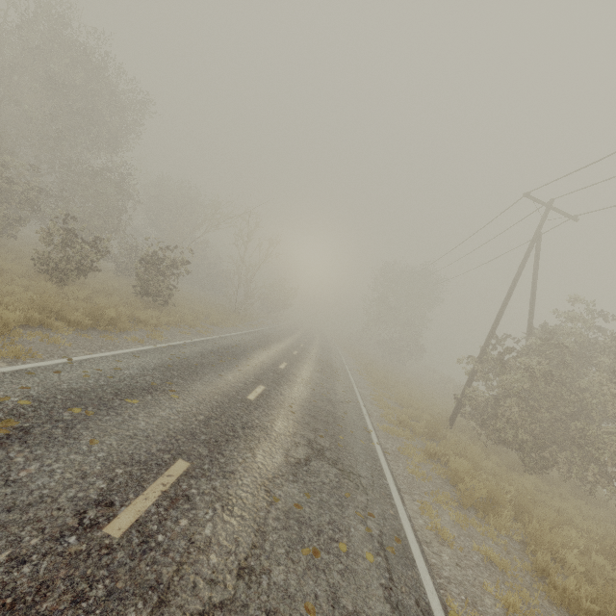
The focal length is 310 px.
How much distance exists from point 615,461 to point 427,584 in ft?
31.6

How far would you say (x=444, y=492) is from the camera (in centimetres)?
712

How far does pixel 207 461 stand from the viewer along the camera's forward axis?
4602 mm

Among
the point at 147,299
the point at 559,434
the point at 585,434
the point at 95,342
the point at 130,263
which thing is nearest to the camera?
the point at 95,342

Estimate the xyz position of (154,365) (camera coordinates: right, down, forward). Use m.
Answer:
(-3.92, 1.46, 7.86)

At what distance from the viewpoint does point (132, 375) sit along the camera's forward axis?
6.71 m

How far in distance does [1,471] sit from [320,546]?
3.62 meters

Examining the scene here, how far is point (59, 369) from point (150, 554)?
4.60 metres

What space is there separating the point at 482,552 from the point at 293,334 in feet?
80.6

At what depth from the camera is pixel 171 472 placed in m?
4.07

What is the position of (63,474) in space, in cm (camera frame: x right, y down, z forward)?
(-270, 183, 340)

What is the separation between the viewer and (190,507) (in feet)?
11.8

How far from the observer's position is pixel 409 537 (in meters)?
4.88

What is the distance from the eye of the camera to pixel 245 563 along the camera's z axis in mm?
3172

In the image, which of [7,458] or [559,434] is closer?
[7,458]

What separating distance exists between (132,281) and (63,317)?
49.7ft

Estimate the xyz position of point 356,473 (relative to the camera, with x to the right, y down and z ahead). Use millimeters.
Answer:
(986, 3350, 6250)

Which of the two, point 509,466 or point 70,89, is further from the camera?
point 70,89

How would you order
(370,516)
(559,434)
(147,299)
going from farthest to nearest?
(147,299), (559,434), (370,516)

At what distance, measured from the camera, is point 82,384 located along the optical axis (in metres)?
5.56

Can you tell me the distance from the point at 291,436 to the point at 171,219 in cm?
3421

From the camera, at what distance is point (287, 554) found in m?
3.50

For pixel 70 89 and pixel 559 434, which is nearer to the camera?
pixel 559 434
